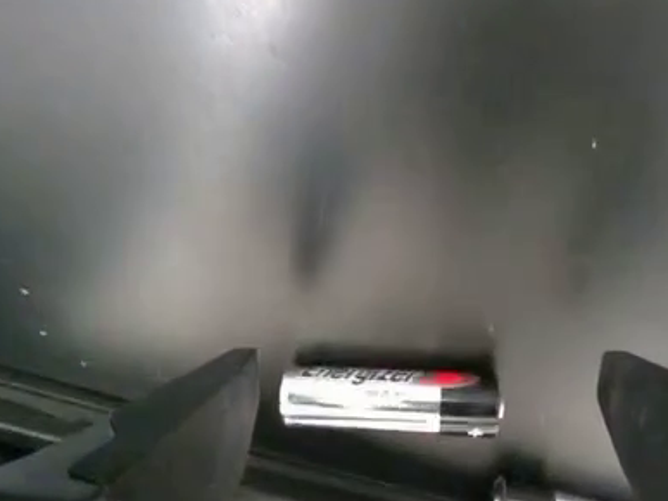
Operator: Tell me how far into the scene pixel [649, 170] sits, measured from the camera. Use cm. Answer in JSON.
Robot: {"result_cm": 10.9}
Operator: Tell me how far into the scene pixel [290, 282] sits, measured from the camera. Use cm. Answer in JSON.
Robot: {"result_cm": 13.0}
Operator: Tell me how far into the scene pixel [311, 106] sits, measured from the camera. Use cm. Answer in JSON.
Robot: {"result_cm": 11.3}
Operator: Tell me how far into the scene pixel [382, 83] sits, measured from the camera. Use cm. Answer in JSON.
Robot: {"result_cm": 10.9}
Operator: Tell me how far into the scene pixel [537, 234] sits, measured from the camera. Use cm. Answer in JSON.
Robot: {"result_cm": 11.8}
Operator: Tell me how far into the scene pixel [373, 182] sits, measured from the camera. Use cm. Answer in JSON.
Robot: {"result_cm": 11.8}
